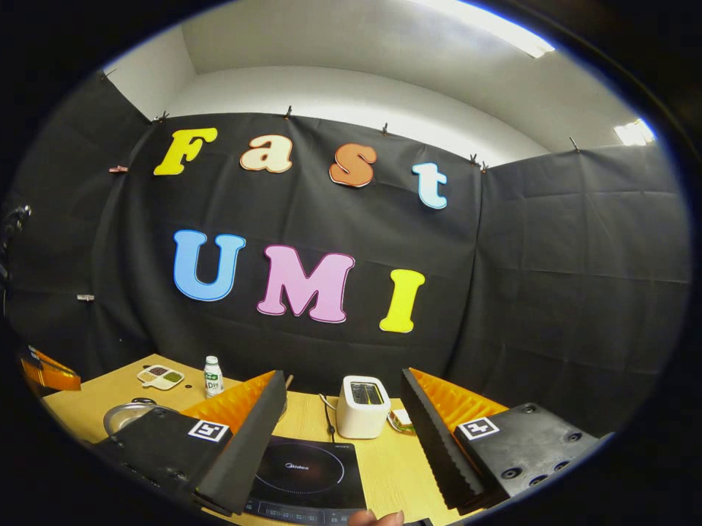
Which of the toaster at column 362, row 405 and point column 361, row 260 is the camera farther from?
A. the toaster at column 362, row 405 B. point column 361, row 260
B
